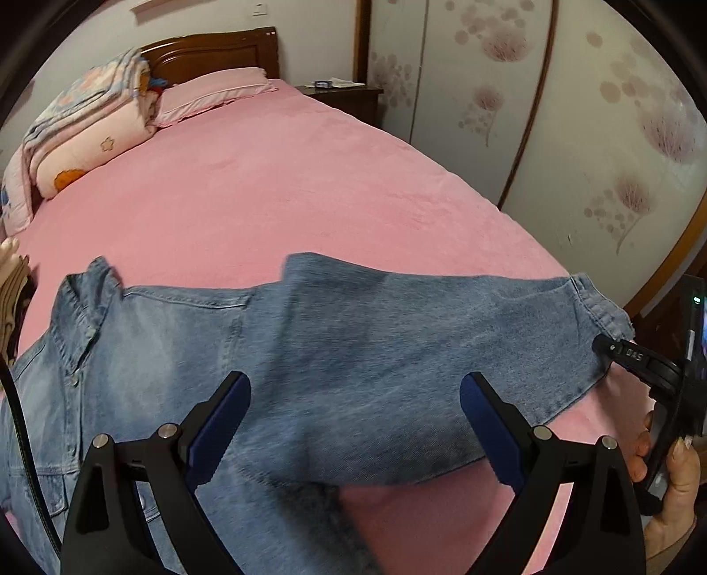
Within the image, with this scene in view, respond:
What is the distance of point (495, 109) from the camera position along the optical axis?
838mm

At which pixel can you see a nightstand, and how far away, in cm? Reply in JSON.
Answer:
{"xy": [350, 95], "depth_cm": 125.9}

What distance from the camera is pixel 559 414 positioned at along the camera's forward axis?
0.189 metres

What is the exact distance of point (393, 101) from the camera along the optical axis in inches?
55.09

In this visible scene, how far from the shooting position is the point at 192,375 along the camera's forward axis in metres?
0.216

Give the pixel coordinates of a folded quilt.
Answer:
[88, 128]

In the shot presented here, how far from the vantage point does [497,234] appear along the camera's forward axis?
36.7cm

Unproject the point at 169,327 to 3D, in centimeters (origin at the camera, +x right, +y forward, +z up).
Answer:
(-20.1, 25.1, -2.9)

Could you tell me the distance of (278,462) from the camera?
0.164m

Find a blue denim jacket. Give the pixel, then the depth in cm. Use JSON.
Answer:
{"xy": [186, 353], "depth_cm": 23.1}

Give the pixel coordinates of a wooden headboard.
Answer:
[211,53]

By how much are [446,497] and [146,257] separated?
1.557ft

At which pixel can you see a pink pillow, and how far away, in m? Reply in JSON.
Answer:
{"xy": [211, 92], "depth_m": 0.902}

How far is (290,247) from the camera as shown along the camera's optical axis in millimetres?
333

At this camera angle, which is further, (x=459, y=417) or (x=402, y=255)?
(x=402, y=255)

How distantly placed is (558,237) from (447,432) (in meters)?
1.105

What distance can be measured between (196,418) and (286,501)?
0.127 meters

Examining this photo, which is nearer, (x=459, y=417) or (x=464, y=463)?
(x=464, y=463)

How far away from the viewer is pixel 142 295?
271 mm

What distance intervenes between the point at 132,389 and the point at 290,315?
0.196 meters

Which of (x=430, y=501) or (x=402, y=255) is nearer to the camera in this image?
(x=430, y=501)

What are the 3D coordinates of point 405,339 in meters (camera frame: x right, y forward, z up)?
(0.047, 0.238, -0.034)

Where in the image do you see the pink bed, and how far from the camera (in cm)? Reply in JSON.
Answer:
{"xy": [287, 186], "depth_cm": 42.9}
